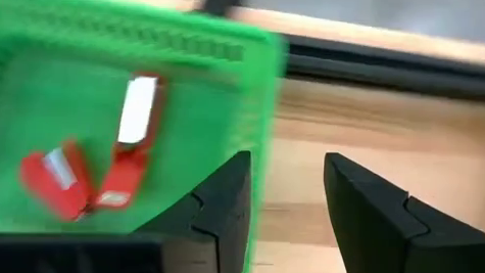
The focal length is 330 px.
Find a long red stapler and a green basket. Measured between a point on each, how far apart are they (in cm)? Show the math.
Long red stapler: at (132, 138), depth ≈ 16.4 cm
Green basket: at (22, 102), depth ≈ 17.4 cm
Gap across the image ≈ 6.5 cm
Depth gap = 17.4 − 16.4 = 1.0 cm
Distance = √(gap across the image² + depth gap²) = √(6.5² + 1.0²) = 6.6 cm
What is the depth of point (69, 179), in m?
0.15
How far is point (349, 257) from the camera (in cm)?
8.4
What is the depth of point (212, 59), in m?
0.16
